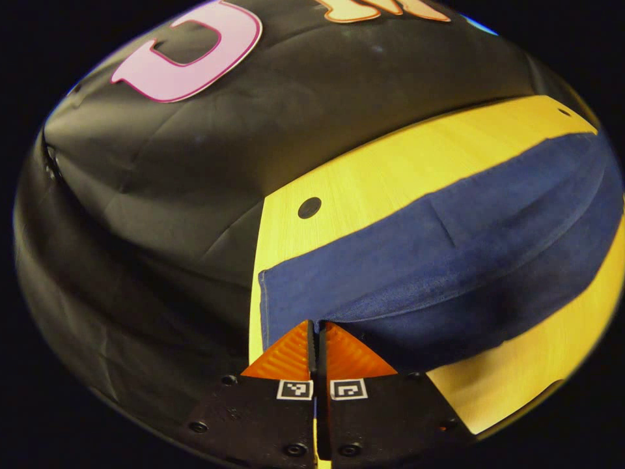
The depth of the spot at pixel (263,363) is 0.080m.
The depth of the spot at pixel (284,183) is 0.501m.
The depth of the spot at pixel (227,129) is 0.333m.
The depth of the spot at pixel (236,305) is 0.685m.
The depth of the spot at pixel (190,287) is 0.593m.
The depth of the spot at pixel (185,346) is 0.410m.
